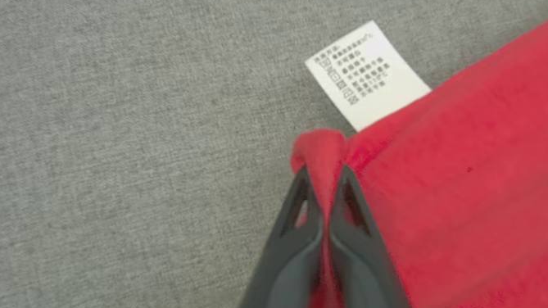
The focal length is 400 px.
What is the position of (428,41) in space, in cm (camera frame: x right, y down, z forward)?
(6.4, -4.7, 15.9)

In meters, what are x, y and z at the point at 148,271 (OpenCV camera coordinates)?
(-0.043, 0.040, 0.142)

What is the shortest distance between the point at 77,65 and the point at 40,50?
16mm

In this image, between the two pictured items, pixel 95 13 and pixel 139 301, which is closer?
pixel 139 301

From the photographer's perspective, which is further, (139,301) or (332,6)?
(332,6)

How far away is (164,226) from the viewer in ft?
0.474

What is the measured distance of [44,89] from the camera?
154 mm

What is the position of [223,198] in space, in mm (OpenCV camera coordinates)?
(-18, 16, 146)

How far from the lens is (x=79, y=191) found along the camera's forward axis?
147 millimetres

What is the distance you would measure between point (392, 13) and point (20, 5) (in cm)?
14.7

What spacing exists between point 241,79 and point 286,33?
27mm

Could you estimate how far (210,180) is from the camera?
14.7 cm

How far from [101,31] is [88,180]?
0.058 meters

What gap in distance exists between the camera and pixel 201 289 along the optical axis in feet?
0.463

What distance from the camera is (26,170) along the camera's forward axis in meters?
0.148

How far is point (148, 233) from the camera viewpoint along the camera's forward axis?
0.144m

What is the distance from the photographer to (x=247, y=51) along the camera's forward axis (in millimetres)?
157

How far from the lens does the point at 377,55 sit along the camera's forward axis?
130 mm

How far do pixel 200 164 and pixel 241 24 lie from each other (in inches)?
2.27

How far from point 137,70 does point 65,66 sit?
0.027 metres
